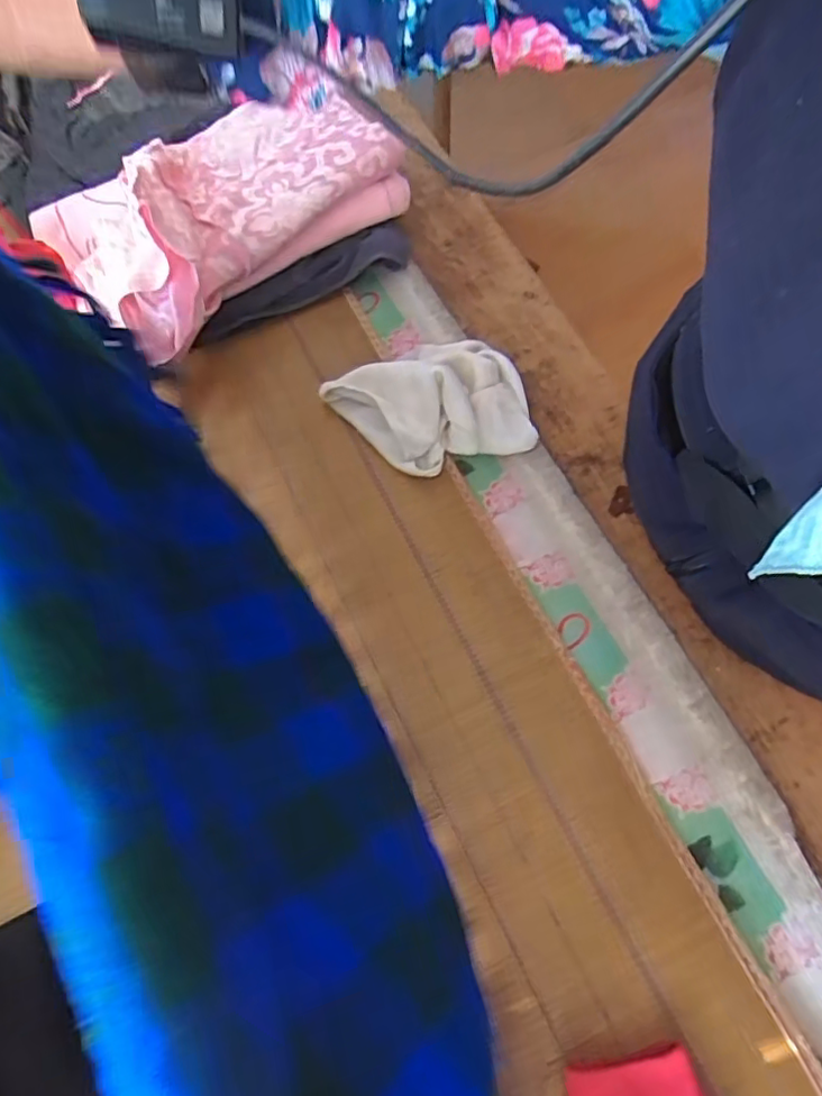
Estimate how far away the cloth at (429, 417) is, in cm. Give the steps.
Edges: (342, 418), (519, 374)
Physical span: about 18.1 cm
Span in the image = sqrt((519 - 342)^2 + (418 - 374)^2) = 182 px
Focal length: about 650 px
Distance = focal length * physical span / span in the image = 650 * 18.1 / 182 = 64.6 cm
